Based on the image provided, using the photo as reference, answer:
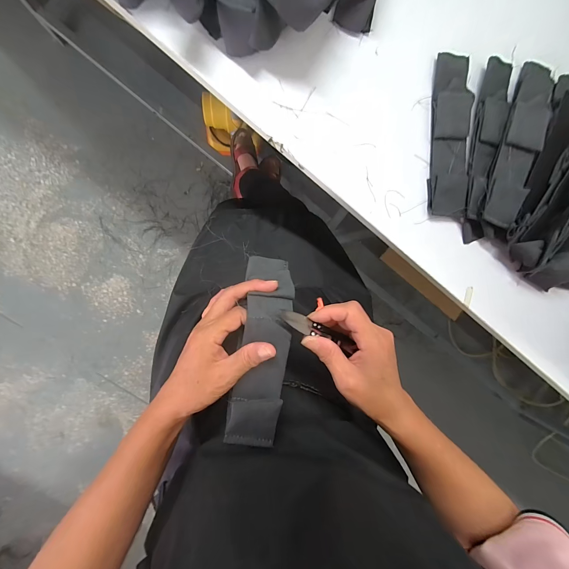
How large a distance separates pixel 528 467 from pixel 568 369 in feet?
4.77

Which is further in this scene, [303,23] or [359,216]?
[359,216]

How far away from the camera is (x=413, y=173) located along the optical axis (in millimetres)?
360

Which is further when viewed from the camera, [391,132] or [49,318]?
[49,318]

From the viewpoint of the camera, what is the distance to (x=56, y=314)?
40.89 inches

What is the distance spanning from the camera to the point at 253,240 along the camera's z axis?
19.31 inches

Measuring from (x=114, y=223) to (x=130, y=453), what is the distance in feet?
3.36

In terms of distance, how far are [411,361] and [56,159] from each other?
1.68 meters

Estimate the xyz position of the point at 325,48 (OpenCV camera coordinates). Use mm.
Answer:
(49, -286, 331)

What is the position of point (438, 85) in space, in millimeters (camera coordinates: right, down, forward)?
(196, -253, 349)

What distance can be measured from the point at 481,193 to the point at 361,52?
0.23 meters

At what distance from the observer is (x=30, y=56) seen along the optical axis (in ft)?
3.37

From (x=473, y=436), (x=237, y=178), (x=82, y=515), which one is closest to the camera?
(x=82, y=515)

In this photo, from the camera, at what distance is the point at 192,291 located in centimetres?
42.6

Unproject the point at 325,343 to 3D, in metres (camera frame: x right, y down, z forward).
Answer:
(0.037, 0.053, 0.243)

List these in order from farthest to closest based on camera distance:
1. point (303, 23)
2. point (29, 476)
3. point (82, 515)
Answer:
point (29, 476)
point (303, 23)
point (82, 515)

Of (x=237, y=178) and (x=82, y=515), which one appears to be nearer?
(x=82, y=515)

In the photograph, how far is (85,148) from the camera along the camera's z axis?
100.2cm

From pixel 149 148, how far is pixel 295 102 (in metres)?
0.91

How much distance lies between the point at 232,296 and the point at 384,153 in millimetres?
272

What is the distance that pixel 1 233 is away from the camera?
997 millimetres

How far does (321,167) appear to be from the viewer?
0.35 meters

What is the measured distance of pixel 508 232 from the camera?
34.9 centimetres
